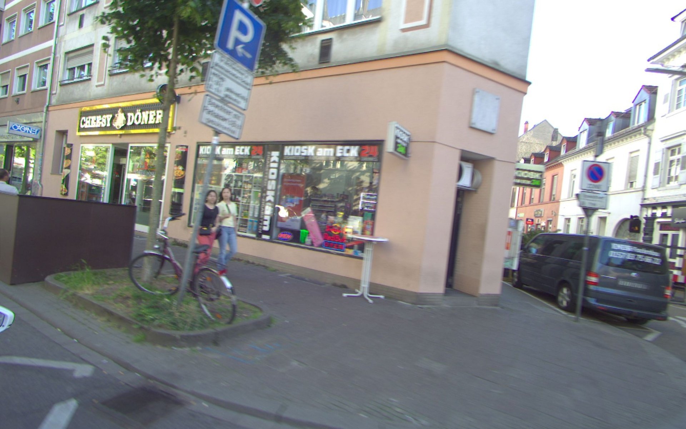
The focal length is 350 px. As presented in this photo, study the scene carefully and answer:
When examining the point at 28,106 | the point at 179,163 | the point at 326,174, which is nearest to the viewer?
the point at 179,163

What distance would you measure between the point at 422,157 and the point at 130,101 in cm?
1052

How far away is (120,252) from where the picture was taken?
621 cm

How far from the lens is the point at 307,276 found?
7.72m

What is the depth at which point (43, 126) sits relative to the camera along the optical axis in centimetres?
1505

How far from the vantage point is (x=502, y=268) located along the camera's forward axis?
7.32m

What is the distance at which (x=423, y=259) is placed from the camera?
21.1 feet

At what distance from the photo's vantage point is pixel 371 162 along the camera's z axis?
7.08 metres

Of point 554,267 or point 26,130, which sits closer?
point 554,267

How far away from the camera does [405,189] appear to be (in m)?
6.64

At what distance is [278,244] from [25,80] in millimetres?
17984

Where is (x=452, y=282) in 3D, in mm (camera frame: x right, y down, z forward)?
(2399, 1250, 7818)

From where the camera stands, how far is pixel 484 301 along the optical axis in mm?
7142

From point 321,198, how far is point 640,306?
9.02m

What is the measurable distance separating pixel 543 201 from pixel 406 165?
1317 inches

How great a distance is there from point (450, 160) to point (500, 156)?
4.27 feet

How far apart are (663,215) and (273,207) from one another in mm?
20853

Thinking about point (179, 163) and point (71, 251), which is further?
point (179, 163)

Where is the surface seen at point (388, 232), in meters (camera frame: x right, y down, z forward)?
(0.85, 0.16, 6.78)

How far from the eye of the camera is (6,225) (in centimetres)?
517

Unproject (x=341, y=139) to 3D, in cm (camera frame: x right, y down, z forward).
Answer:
(-6, -172, 743)

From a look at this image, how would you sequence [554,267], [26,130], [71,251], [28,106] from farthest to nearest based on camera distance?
[28,106]
[26,130]
[554,267]
[71,251]

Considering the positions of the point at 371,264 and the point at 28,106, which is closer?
the point at 371,264
